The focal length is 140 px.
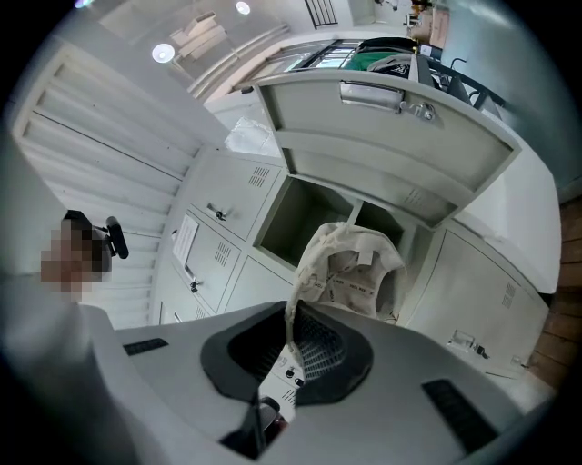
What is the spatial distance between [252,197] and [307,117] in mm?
283

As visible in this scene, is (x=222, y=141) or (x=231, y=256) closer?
(x=231, y=256)

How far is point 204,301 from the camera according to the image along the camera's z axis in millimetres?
434

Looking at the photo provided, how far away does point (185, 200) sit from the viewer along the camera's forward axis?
117.8cm

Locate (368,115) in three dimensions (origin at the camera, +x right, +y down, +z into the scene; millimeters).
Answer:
(116, -176, 154)

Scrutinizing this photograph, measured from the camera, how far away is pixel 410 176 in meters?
0.187

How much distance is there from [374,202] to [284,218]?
295 mm

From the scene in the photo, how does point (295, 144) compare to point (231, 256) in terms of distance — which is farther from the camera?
point (231, 256)

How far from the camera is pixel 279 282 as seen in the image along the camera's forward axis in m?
0.346

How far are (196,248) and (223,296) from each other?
9.05 inches

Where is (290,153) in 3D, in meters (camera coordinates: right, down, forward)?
(-0.004, -0.199, 0.319)

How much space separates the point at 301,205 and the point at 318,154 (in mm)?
327

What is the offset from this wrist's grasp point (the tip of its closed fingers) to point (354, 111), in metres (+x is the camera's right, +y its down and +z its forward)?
(0.103, -0.239, 0.054)

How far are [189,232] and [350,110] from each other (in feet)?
2.217

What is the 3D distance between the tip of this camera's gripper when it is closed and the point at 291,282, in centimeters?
24.1

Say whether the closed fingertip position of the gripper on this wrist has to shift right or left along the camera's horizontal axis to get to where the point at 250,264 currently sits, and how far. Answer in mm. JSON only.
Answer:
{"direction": "left", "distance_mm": 114}

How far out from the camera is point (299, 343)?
9.0cm

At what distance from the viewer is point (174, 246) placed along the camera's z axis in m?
0.559

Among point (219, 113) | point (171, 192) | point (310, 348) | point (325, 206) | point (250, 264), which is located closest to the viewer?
point (310, 348)

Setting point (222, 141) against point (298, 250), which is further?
point (222, 141)

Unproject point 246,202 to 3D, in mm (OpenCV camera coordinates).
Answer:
(-146, -94, 427)

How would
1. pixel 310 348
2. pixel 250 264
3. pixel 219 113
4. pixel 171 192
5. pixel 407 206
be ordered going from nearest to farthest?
pixel 310 348 < pixel 407 206 < pixel 250 264 < pixel 171 192 < pixel 219 113

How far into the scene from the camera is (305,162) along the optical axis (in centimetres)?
32.4

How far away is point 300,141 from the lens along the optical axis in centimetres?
25.8

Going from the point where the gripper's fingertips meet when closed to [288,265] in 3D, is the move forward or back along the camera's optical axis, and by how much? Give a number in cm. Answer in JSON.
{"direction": "forward", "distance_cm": 25.1}

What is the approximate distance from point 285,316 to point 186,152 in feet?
5.866

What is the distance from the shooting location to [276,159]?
415 mm
